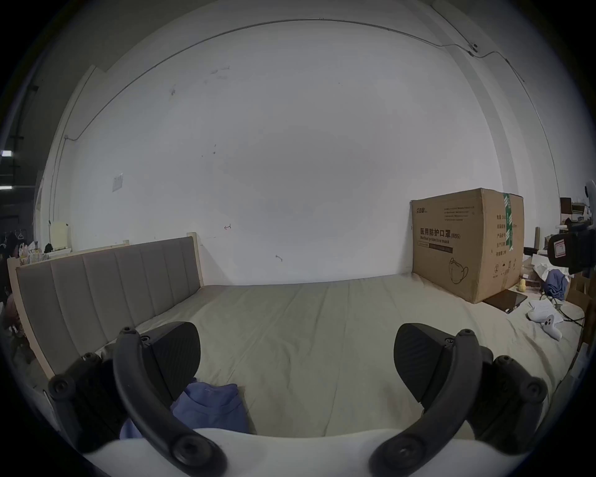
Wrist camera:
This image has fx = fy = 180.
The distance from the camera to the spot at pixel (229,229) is 112 cm.
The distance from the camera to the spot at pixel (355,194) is 106 cm.
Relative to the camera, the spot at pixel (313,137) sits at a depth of 104 cm.
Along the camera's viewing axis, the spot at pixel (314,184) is 107 cm out.
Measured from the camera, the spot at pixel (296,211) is 109 cm away.
